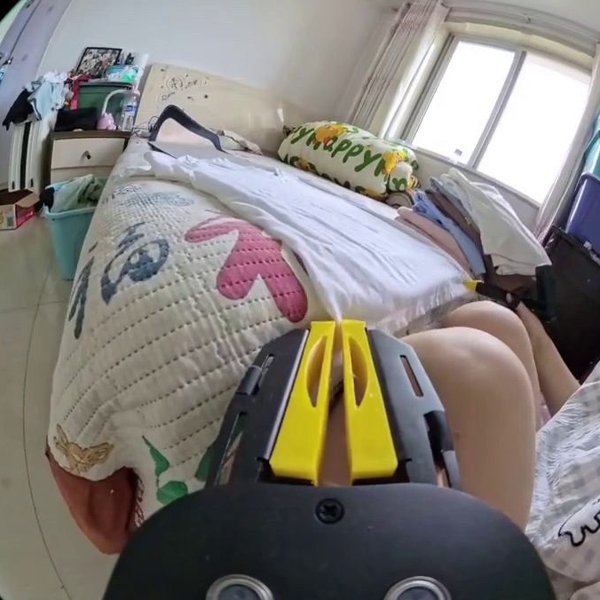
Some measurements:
Q: How much distance separates the camera from pixel [248, 344]?
A) 15.7 centimeters B) 9.5 centimeters C) 25.9 centimeters
A: A
Q: How far does the camera sit from pixel [183, 353]?
A) 9.3 centimeters B) 20.6 centimeters C) 30.8 centimeters D) 13.8 centimeters
A: D
Q: Roughly how far is pixel [408, 171] from pixel [183, 353] in the actual scene?
A) 310.4 centimeters B) 203.0 centimeters
A: B
